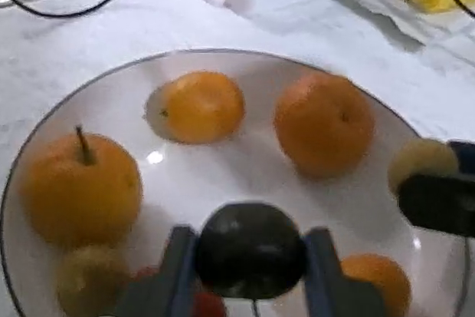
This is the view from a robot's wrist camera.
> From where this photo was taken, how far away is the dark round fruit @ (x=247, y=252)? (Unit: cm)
10.8cm
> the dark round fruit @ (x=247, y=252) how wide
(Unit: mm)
27mm
